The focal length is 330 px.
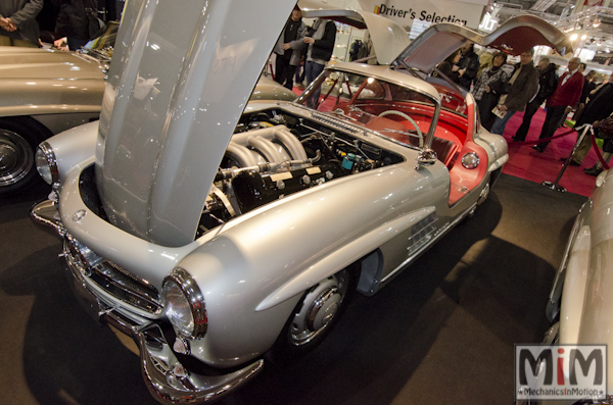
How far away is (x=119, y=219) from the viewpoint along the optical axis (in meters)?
1.46

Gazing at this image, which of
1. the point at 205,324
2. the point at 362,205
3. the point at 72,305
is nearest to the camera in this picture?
the point at 205,324

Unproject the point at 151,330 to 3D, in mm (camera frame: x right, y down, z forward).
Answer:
(-587, 484, 1270)

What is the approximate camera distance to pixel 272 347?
4.90 feet

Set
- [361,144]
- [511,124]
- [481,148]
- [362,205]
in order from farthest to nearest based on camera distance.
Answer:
[511,124]
[481,148]
[361,144]
[362,205]

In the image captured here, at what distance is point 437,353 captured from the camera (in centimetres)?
200

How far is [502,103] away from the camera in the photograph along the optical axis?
5.90m

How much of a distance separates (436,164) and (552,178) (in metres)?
4.58

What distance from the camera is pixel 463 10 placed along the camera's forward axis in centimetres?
706

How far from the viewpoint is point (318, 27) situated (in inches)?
227

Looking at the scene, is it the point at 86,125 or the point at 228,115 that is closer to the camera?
the point at 228,115

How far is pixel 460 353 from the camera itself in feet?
6.65

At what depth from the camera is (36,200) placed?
2.77 metres

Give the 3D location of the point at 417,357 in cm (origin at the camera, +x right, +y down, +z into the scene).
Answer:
(64, 90, 194)

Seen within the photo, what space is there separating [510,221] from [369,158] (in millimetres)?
2441

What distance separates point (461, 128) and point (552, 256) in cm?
155

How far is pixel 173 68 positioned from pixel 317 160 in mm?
1162

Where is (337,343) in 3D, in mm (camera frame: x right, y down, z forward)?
(180, 816, 1938)

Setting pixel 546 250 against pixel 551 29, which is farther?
pixel 546 250

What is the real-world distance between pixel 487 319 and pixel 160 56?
2.52 m

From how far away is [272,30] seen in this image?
1151 mm

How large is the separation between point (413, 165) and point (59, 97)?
110 inches
